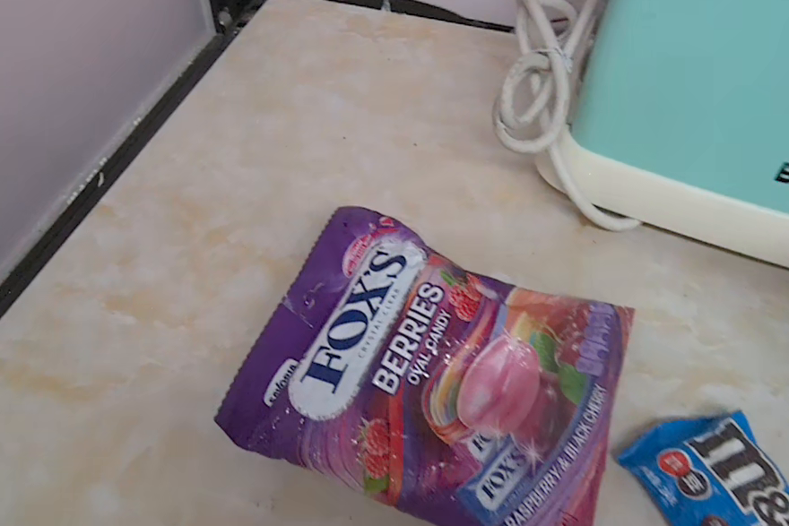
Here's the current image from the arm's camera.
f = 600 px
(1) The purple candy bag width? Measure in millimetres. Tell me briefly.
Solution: The true width of the purple candy bag is 153 millimetres.
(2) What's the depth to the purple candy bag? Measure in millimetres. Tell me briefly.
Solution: In camera coordinates, the purple candy bag has a depth of 250 millimetres.
